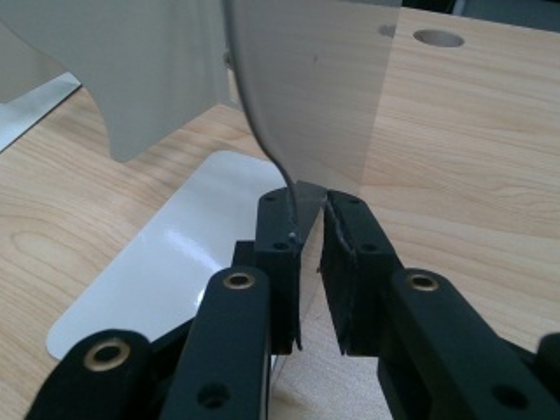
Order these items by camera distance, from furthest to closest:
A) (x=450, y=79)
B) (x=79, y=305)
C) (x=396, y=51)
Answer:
1. (x=396, y=51)
2. (x=450, y=79)
3. (x=79, y=305)

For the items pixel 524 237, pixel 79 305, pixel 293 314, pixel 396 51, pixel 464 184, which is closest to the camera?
pixel 293 314

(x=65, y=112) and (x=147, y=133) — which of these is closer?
(x=147, y=133)

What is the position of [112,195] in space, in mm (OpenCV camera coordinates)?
(-88, -8, 199)

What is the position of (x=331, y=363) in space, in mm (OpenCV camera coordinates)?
(19, 55, 137)

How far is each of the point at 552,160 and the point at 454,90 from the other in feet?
0.316

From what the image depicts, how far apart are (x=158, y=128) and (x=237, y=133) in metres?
0.049

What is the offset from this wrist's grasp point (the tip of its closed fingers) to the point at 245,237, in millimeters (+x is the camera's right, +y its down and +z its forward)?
(-24, 6, 68)

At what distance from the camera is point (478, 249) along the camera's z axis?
0.180m

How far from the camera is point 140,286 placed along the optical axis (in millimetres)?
159

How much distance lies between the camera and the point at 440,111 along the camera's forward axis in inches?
10.81

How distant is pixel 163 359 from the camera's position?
0.065 metres

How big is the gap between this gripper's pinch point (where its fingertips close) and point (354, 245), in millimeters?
34

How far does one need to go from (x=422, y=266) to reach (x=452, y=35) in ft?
1.050

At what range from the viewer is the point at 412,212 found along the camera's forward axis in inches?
7.71

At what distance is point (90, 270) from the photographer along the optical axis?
0.164 meters

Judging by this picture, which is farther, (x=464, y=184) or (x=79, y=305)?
(x=464, y=184)

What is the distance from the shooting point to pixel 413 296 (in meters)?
0.066

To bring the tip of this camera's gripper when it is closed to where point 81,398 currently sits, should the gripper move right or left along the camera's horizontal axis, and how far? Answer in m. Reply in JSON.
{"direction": "left", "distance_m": 0.034}

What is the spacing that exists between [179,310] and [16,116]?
198mm

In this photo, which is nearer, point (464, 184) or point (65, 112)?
point (464, 184)

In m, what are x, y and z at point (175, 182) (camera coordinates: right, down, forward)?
(-0.057, -0.015, 0.208)

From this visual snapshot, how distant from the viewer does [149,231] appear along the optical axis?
0.594 ft

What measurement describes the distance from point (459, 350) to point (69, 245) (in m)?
0.170

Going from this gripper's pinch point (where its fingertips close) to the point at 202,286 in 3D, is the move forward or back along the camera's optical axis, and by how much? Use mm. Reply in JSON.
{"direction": "forward", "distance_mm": 47}

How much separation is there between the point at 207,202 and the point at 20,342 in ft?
0.322

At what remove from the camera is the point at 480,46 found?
370 millimetres
